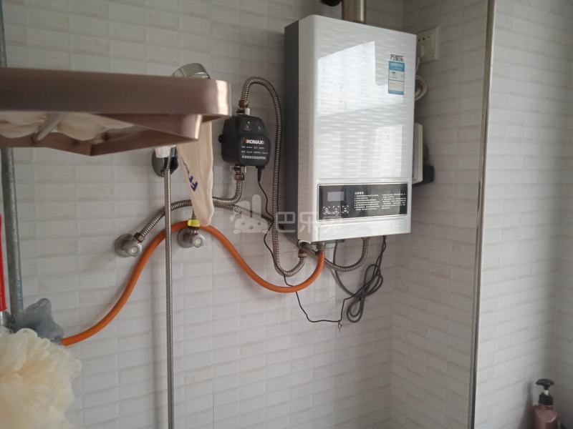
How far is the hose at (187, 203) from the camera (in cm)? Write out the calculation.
Endpoints: (134, 234), (242, 186)
Real size ≈ 26.7 cm
Apparent size = sqrt((242 - 134)^2 + (234 - 186)^2) = 118 px
Focal length ≈ 460 px
Distance from the camera = focal length * real size / apparent size = 460 * 26.7 / 118 = 104.1 cm
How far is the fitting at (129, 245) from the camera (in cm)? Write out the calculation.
Endpoints: (113, 245), (142, 245)
Real size ≈ 6.2 cm
Apparent size = 142 - 113 = 29 px
Distance from the camera = focal length * real size / apparent size = 460 * 6.2 / 29 = 98.3 cm
